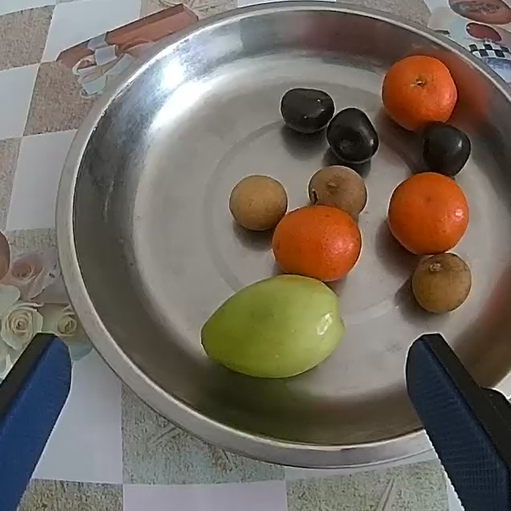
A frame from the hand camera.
**what length is the green mango located at (279,324)
Report lengths in millimeters.**
It comes to about 53 mm.

**the metal dish located at (155,252) or the green mango located at (279,324) nearer to camera**
That would be the green mango.

**narrower than 70 mm, the green mango located at (279,324)?**
Yes.

